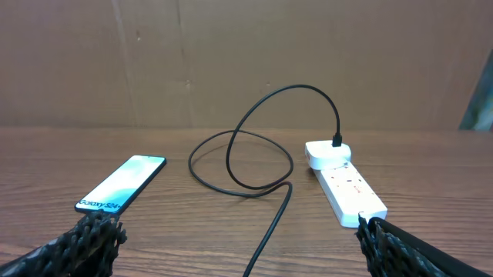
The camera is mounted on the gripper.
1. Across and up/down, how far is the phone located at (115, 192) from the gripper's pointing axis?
20.6 cm to the left, 17.3 cm down
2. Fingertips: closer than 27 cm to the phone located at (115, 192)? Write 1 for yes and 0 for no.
0
